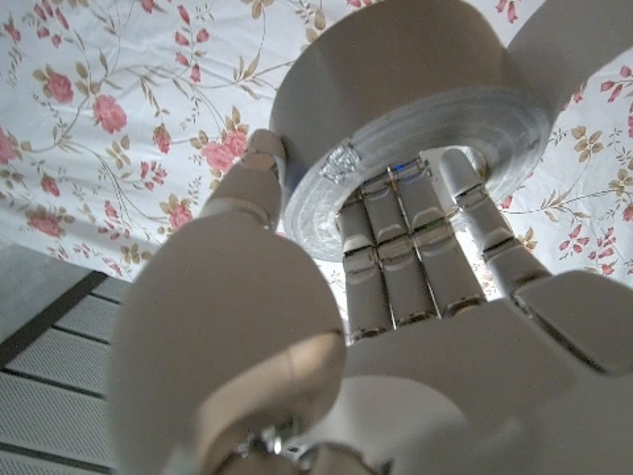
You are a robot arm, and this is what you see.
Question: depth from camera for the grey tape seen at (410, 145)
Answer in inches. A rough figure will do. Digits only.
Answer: 4

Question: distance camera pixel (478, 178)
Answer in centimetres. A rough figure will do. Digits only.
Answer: 11

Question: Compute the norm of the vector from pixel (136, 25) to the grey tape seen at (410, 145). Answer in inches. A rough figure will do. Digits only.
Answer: 23

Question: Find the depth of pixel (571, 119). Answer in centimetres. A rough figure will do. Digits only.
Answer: 44

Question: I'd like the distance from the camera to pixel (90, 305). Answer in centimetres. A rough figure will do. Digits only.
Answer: 142

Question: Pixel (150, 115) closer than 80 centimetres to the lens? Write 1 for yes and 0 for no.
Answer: 1

